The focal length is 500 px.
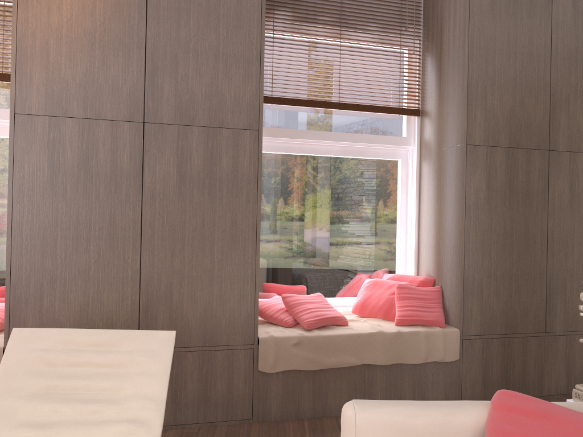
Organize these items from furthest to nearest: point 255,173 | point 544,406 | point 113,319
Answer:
point 255,173
point 113,319
point 544,406

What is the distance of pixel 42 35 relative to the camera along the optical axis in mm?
2797

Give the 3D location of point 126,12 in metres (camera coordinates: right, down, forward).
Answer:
(-0.95, -1.19, 2.91)

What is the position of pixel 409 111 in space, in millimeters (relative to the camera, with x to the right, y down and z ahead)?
(929, -844, 3991)

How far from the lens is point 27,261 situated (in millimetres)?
2778

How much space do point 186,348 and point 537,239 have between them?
2549 millimetres

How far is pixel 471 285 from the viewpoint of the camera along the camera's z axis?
3486 millimetres

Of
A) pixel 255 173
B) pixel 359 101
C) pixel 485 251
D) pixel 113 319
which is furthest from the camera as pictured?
pixel 359 101

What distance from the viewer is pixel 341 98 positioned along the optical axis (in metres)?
3.94

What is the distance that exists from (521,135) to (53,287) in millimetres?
3211

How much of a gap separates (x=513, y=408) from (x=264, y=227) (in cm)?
269

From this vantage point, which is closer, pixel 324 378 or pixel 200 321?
pixel 200 321

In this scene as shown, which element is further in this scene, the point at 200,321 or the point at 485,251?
the point at 485,251

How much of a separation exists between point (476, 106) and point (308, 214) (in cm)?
144

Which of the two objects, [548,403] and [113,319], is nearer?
[548,403]

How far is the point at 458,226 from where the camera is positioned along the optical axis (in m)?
3.51

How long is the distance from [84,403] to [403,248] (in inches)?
109

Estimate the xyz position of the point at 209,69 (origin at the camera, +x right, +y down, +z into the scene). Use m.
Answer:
(-0.49, -0.89, 3.03)

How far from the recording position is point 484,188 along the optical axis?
351cm

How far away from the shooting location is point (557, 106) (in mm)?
3666

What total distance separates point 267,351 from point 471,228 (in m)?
1.62

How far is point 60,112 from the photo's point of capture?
2.82 m

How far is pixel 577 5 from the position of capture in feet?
12.2
